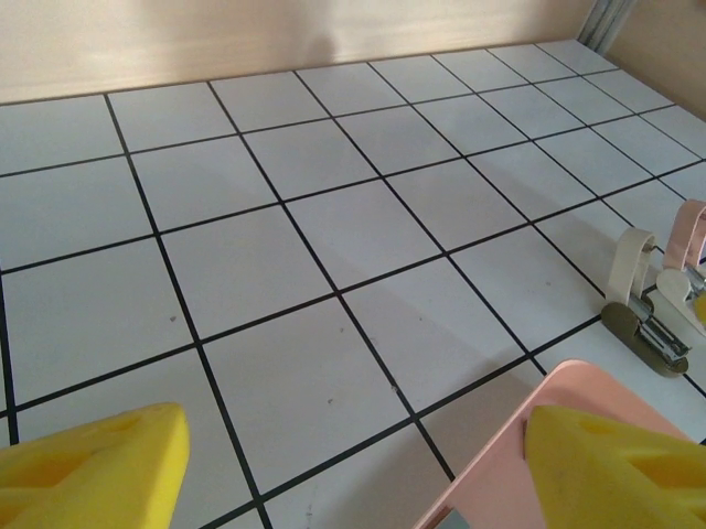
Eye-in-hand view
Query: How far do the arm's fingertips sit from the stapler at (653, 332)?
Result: 30.3 cm
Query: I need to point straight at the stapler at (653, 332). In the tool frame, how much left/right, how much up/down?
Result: 21.3 cm right, 10.6 cm down
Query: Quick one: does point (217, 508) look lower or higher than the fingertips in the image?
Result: lower
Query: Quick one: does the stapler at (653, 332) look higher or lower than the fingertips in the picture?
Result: higher
